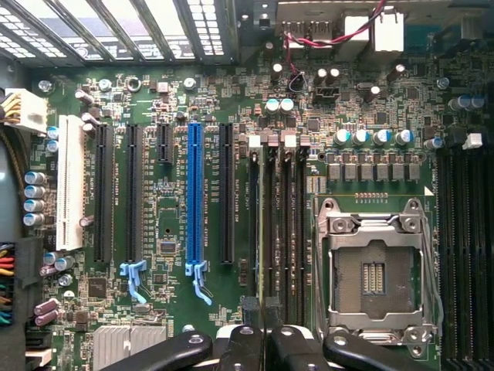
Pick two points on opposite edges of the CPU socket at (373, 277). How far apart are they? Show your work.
Physical size: about 7.9 cm
Opposite edges: (314, 277), (435, 278)
Apparent size = sqrt((435 - 314)^2 + (278 - 277)^2) = 121 px
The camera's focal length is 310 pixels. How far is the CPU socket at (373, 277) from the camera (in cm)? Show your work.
Distance = focal length * physical size / apparent size = 310 * 7.9 / 121 = 20.2 cm
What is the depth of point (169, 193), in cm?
20.6
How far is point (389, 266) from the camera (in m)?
0.198
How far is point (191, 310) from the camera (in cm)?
20.2
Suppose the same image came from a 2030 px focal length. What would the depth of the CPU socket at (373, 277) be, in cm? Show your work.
Distance = focal length * physical size / apparent size = 2030 * 7.9 / 121 = 132.5 cm
